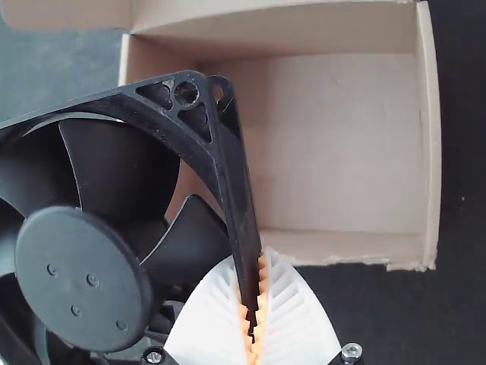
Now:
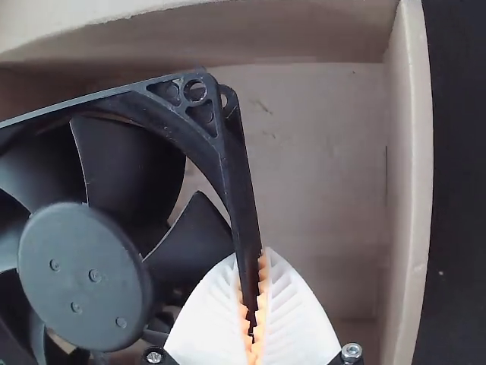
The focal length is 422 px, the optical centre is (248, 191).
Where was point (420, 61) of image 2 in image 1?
[429, 39]
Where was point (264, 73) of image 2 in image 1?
[335, 62]
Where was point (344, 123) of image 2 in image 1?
[390, 96]
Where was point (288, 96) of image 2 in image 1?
[352, 78]
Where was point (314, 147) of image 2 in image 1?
[371, 113]
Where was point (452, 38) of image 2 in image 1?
[463, 38]
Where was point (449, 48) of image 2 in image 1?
[460, 45]
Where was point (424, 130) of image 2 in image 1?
[433, 75]
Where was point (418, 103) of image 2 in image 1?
[429, 61]
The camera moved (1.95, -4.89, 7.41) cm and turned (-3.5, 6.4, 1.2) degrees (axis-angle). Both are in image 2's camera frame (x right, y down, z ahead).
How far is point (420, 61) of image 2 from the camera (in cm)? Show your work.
Match in image 1: (429, 39)
Lens distortion: too large to triangulate
Estimated depth ≈ 9.5 cm
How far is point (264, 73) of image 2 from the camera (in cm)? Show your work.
Match in image 1: (335, 62)
Lens distortion: too large to triangulate
Estimated depth ≈ 19.5 cm
